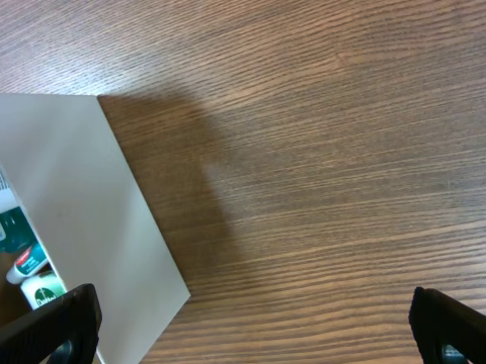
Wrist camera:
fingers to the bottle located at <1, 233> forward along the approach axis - 5.6 inches
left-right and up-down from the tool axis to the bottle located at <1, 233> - 8.2 inches to the left, then 2.9 inches down
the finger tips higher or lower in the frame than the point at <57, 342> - higher
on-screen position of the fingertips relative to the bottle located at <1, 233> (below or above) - below
